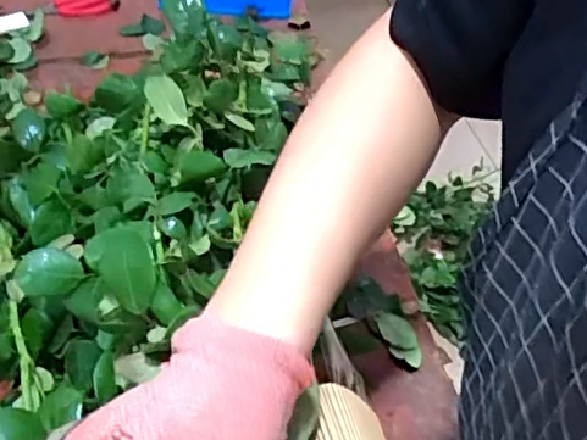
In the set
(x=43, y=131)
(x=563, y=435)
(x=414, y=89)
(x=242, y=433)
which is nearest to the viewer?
(x=563, y=435)

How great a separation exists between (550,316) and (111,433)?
0.566 ft

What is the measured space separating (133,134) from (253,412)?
333 mm

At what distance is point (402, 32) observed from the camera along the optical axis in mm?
356

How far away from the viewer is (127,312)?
1.228 ft

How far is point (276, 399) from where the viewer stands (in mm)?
284

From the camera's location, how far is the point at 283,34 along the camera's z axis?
37.99 inches

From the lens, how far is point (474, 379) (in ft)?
1.03

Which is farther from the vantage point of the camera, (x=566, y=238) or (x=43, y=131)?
(x=43, y=131)

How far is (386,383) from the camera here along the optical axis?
551 mm

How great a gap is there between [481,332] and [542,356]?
6.8 centimetres

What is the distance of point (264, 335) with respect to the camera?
29.1 centimetres

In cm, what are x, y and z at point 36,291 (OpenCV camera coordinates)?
(-15.5, 4.3, 41.2)

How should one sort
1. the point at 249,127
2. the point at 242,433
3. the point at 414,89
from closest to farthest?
1. the point at 242,433
2. the point at 414,89
3. the point at 249,127

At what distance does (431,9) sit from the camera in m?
0.34

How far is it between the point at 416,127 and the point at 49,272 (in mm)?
235

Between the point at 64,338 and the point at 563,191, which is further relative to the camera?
the point at 64,338

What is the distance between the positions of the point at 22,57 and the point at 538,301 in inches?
34.63

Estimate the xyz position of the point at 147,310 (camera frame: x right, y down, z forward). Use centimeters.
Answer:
(-7.9, 4.8, 37.2)

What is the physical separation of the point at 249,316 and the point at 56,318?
0.22 m

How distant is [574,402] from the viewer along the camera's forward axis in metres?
0.21

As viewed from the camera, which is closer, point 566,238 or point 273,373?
point 566,238

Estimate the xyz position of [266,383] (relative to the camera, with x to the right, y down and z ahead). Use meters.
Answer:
(-0.011, 0.066, 0.283)
